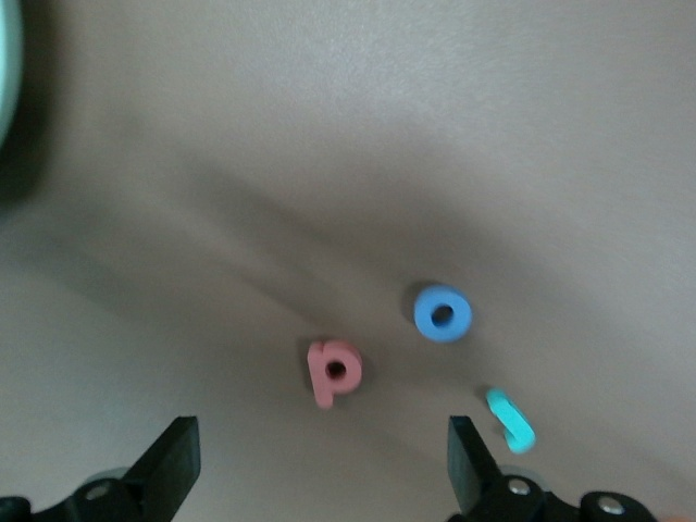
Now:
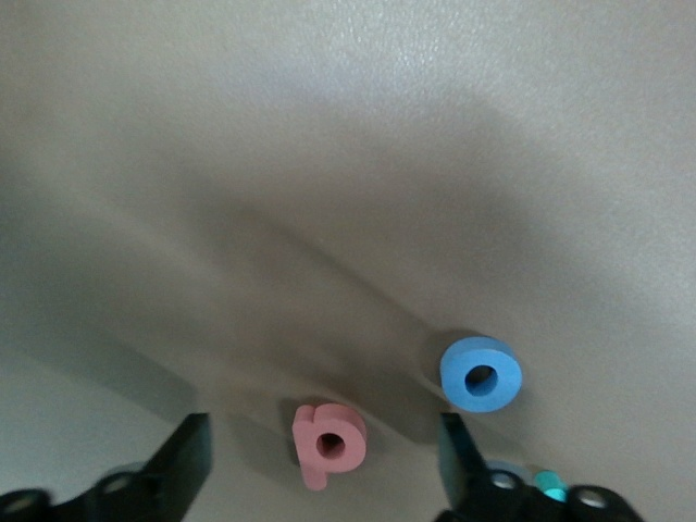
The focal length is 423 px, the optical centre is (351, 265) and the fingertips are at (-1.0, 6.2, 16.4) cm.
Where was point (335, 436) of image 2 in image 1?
[339, 363]
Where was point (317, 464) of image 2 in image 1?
[325, 387]
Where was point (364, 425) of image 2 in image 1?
[360, 355]
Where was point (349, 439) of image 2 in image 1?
[349, 366]
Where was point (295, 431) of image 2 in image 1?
[309, 360]
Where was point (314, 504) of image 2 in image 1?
[324, 415]
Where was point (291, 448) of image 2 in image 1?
[306, 376]
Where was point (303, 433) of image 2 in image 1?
[315, 362]
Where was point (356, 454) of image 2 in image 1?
[354, 377]
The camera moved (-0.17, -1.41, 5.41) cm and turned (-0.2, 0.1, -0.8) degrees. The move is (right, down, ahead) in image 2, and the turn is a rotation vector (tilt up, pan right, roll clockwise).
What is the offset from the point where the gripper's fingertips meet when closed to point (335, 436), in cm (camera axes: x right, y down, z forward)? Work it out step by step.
In image 1: (339, 363)
Lens distortion: small
Corrected for the turn = (339, 363) rotated by (0.2, -0.1, 0.8) degrees = (337, 361)
Disparity in y = 361 - 436 = -75 px
Pixels from centre = 361 - 265 = 96 px
Depth = (focal length × move down - pixels from centre × move ahead) / disparity = (423 × (-1.41) - 96 × 5.41) / (-75) = (-596.43 - 519.36) / (-75) = -1115.79 / (-75) = 14.9 cm
Right of the camera = (x - centre x) × depth / focal length = (335 - 351) × 14.9 / 423 = -0.6 cm
Down from the camera = (y - centre y) × depth / focal length = (436 - 265) × 14.9 / 423 = 6.0 cm
Offset = (right, down, depth) - fingertips = (-0.6, 6.0, 14.9) - (-1.0, 6.2, 16.4) = (0.4, -0.2, -1.5) cm
Between the fingers? yes
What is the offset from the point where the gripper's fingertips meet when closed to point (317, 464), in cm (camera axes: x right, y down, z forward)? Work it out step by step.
In image 1: (325, 387)
Lens distortion: small
Corrected for the turn = (325, 387) rotated by (0.2, -0.1, 0.8) degrees = (323, 385)
Disparity in y = 385 - 464 = -79 px
Pixels from centre = 385 - 265 = 120 px
Depth = (focal length × move down - pixels from centre × move ahead) / disparity = (423 × (-1.41) - 120 × 5.41) / (-79) = (-596.43 - 649.2) / (-79) = -1245.63 / (-79) = 15.8 cm
Right of the camera = (x - centre x) × depth / focal length = (317 - 351) × 15.8 / 423 = -1.3 cm
Down from the camera = (y - centre y) × depth / focal length = (464 - 265) × 15.8 / 423 = 7.4 cm
Offset = (right, down, depth) - fingertips = (-1.3, 7.4, 15.8) - (-1.0, 6.2, 16.4) = (-0.3, 1.2, -0.6) cm
Between the fingers? maybe
